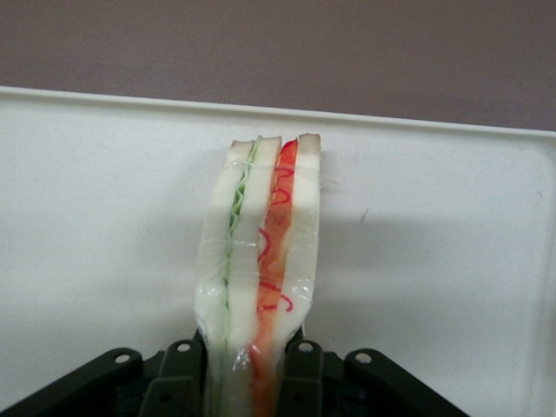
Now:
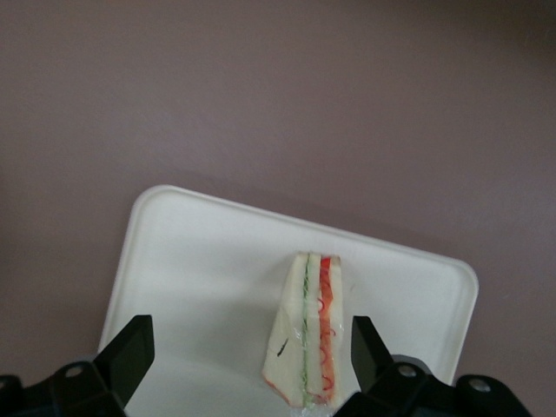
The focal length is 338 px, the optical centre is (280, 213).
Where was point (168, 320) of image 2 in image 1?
[50, 330]
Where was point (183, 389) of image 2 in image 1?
out of view
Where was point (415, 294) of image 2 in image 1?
[473, 207]
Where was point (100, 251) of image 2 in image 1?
out of view
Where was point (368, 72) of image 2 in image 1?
out of view
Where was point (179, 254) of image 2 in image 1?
[40, 213]
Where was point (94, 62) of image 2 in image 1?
out of view
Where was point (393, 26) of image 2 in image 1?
out of view
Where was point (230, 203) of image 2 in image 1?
[108, 105]
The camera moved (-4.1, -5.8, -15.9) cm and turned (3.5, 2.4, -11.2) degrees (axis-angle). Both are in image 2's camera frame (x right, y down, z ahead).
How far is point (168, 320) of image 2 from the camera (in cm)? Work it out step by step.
Match in image 1: (50, 330)
Lens distortion: small
Corrected for the turn = (50, 330) rotated by (-3.5, -2.4, 11.2) degrees = (2, 306)
Shift in x = 2 - 168 = -166 px
Pixels from centre = 2 - 280 = -278 px
Depth = (focal length * move right - pixels from centre * move ahead) / shift = (338 * (-4.1) - (-278) * (-15.9)) / (-166) = (-1385.8 - 4420.2) / (-166) = -5806 / (-166) = 35.0 cm
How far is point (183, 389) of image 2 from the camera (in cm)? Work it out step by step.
Match in image 1: out of view, so can't triangulate
Estimated depth ≈ 35.3 cm
